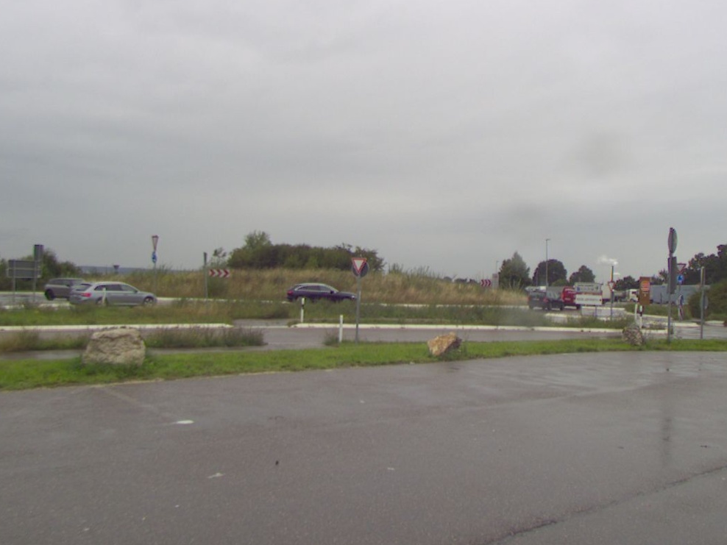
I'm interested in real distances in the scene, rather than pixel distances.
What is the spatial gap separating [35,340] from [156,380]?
47.2 feet

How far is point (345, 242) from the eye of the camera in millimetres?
72257

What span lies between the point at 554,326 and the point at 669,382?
2509cm

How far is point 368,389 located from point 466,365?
3.22m

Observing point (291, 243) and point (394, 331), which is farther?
point (291, 243)

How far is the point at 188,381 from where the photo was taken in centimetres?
978

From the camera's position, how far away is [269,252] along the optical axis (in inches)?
2644

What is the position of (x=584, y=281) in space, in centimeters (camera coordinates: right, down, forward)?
(1416, 55, 4652)

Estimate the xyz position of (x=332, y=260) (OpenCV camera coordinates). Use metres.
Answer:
(-2.85, -1.04, 66.77)

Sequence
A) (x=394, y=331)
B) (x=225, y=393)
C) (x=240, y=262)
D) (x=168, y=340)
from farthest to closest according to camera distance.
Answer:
(x=240, y=262) > (x=394, y=331) > (x=168, y=340) > (x=225, y=393)

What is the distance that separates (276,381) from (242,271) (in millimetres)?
53859

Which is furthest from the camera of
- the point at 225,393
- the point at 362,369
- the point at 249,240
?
the point at 249,240

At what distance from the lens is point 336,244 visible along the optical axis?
2862 inches

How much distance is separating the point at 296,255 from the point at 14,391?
57978 mm

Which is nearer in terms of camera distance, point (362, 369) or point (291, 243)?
point (362, 369)

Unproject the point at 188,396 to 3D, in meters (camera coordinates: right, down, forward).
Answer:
(-2.05, 1.40, 8.60)

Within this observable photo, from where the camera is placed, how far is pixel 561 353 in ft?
47.3

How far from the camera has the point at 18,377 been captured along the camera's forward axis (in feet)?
31.1

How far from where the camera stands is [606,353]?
48.3 ft

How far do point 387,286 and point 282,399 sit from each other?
157ft

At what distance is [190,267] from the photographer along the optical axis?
60.3 meters

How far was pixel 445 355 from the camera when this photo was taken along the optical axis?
13.3 meters

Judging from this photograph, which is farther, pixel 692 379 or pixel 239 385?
pixel 692 379
